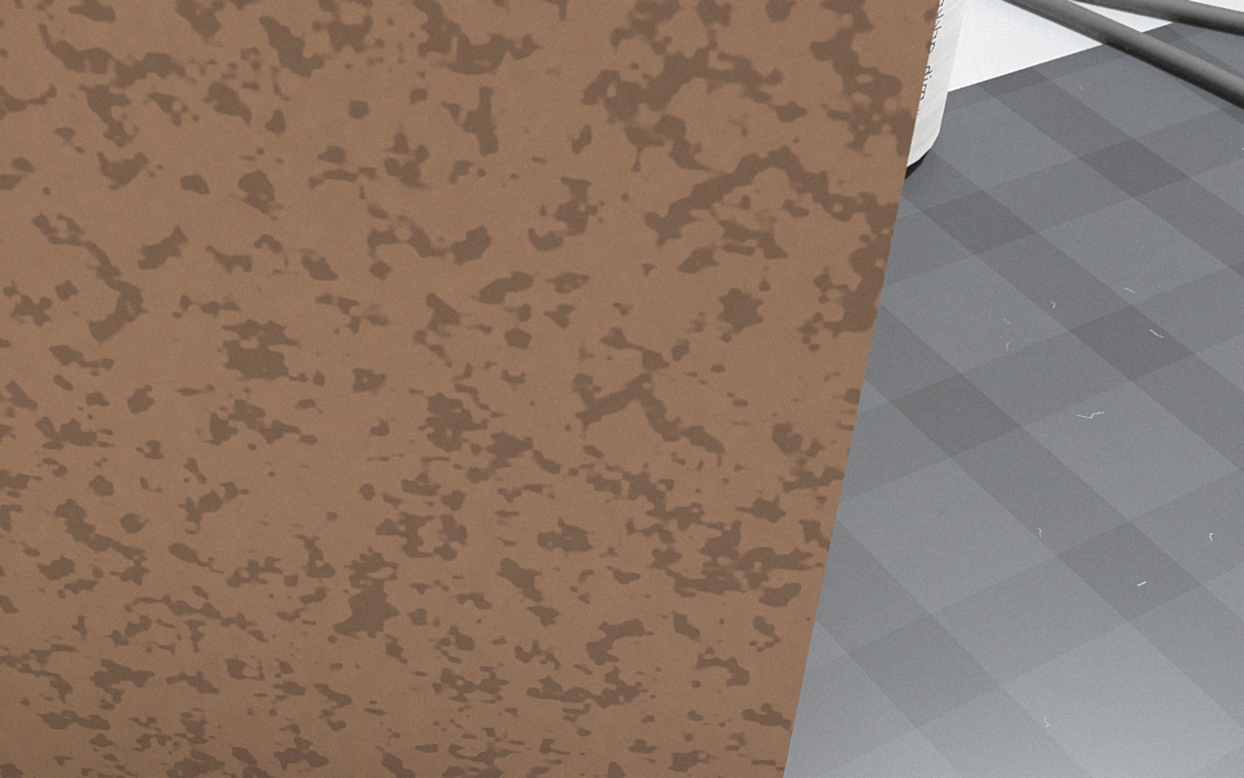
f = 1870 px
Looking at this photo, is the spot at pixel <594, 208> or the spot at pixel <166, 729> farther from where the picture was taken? The spot at pixel <166, 729>
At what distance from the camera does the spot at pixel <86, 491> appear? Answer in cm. 20.6 centimetres
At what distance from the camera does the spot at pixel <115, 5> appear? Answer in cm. 16.7 centimetres
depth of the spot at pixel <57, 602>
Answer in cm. 21.8 centimetres
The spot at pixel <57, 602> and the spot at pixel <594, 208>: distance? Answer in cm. 8.6 centimetres
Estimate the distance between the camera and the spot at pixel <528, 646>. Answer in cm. 21.7 centimetres
